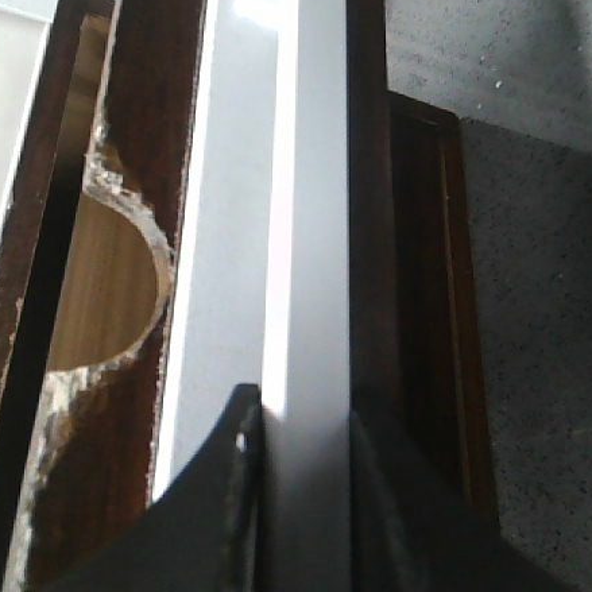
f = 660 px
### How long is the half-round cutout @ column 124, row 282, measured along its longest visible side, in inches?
1.2 in.

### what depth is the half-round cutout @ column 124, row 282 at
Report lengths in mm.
132 mm.

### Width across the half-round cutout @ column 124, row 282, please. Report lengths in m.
0.018 m.

